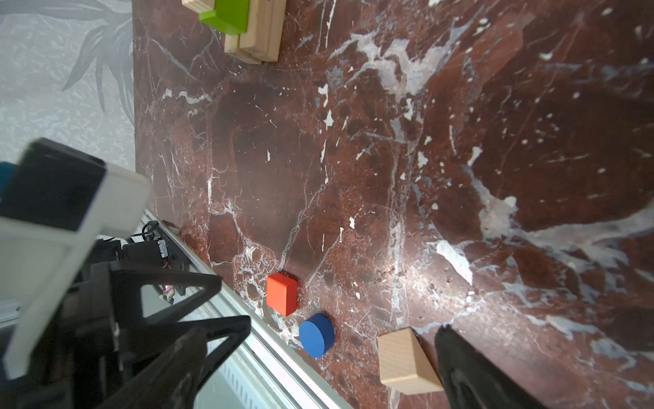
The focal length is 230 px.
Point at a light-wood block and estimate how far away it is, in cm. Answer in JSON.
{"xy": [407, 374], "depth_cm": 14.5}
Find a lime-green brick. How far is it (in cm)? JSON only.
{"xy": [228, 17], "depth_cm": 19.3}
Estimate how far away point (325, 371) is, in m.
0.217
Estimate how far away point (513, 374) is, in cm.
12.7
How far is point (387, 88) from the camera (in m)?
0.160
